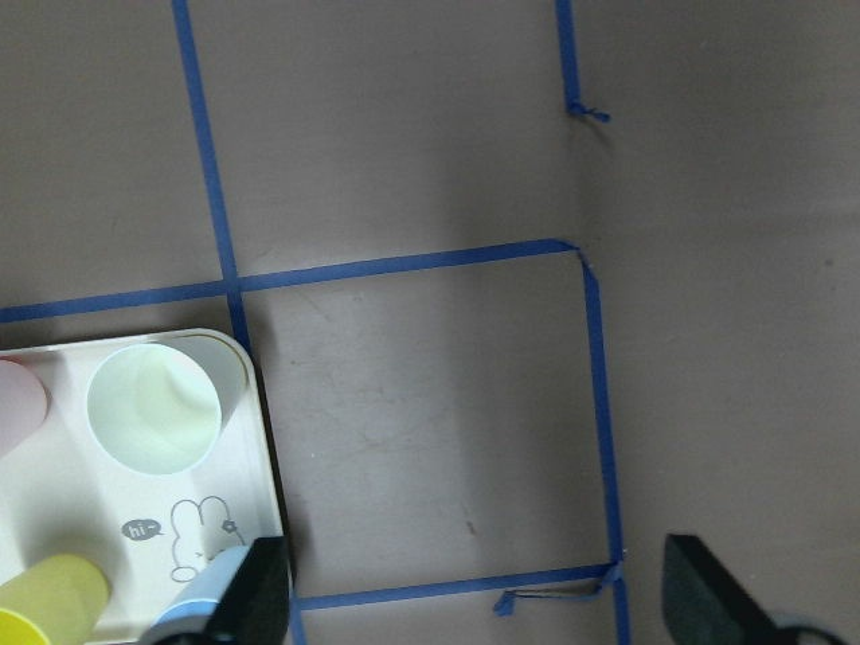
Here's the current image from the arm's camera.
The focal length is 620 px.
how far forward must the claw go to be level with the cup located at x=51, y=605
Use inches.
approximately 8.3in
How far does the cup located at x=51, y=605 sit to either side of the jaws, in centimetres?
left by 25.3cm
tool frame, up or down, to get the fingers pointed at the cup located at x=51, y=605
down
